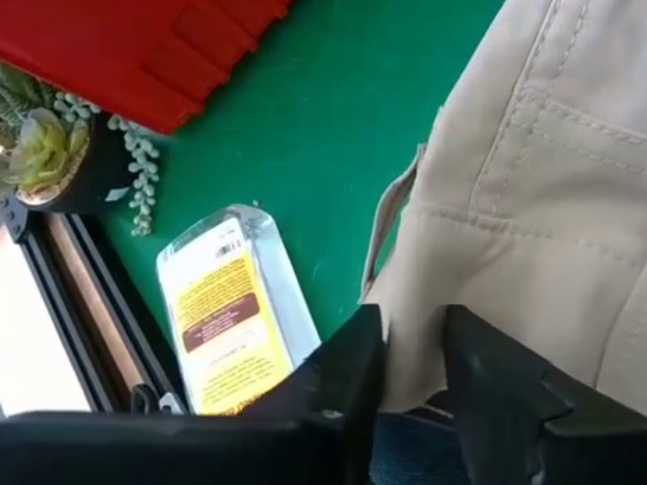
Input: What's the 3D distance the little potted succulent at <41, 148> to the yellow label at <235, 320>?
Output: about 21.5 cm
Input: is the yellow label at <235, 320> nearer to camera compared to the little potted succulent at <41, 148>
Output: yes
Input: How far is it from the point at <166, 210> over to the point at <270, 139>?
Output: about 11.0 cm
Input: Okay, the point at <468, 405> versus the point at <459, 42>: which one's closer to the camera?
Output: the point at <468, 405>
Input: Estimate depth: the point at <166, 210>.
Output: about 37.7 cm
Input: Depth ordering question: the point at <475, 418> in front of the point at <14, 360> relative to the camera?
Output: yes
Input: What's the range from the camera to the point at <132, 387>?
Output: about 33.7 cm
Input: How far off is the point at <270, 139> from whoever took this picture?
Output: about 33.6 cm
